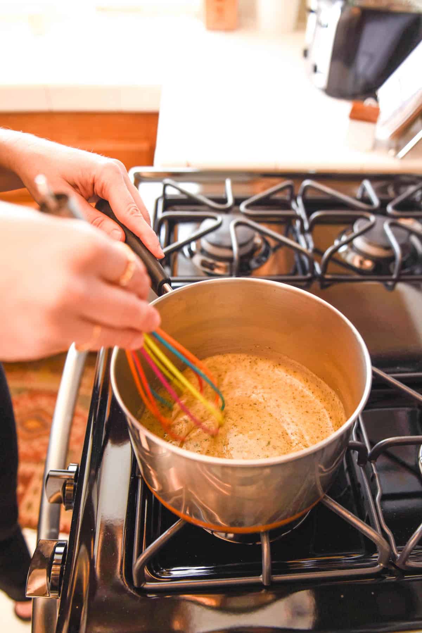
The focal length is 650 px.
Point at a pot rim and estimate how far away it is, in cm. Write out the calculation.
Location: (264, 459)
Edge pixels: (123, 410), (370, 366)
Apparent size = √((370 - 123)² + (410 - 366)²) = 251 px
Real size ≈ 15.3 cm
Depth = focal length · real size / apparent size = 650 · 15.3 / 251 = 39.6 cm
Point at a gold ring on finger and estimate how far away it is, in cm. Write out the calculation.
Location: (128, 266)
Edge pixels: (124, 287), (129, 246)
Apparent size = √((129 - 124)² + (287 - 246)²) = 41 px
Real size ≈ 2.5 cm
Depth = focal length · real size / apparent size = 650 · 2.5 / 41 = 39.6 cm
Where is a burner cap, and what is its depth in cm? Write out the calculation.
Location: (224, 238)
Edge pixels: (202, 237), (253, 240)
Apparent size = √((253 - 202)² + (240 - 237)²) = 51 px
Real size ≈ 5.5 cm
Depth = focal length · real size / apparent size = 650 · 5.5 / 51 = 70.1 cm
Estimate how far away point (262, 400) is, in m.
0.56
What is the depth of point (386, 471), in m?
0.53
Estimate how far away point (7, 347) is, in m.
0.38
